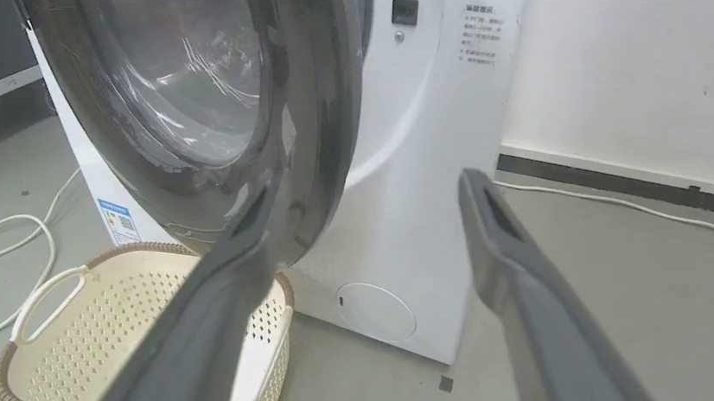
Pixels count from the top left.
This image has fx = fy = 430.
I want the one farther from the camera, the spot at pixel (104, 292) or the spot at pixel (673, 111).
The more distant is the spot at pixel (673, 111).
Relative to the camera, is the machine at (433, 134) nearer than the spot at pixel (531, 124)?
yes
